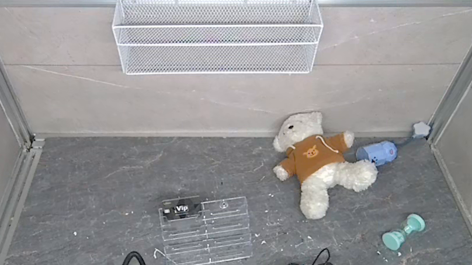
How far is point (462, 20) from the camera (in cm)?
99.5
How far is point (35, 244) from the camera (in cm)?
101.1
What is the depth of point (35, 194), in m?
1.101
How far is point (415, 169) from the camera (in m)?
1.163
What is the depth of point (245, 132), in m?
1.266
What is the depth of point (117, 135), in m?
1.252
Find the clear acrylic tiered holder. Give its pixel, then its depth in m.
(205, 230), 0.969 m
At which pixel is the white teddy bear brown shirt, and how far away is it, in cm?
(317, 160), 106.5 cm
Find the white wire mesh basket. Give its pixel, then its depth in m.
(264, 39), 0.956 m
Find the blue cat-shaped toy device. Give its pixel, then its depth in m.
(381, 154), 1.138 m
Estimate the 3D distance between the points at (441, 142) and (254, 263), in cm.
71.4
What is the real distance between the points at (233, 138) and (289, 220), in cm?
31.4
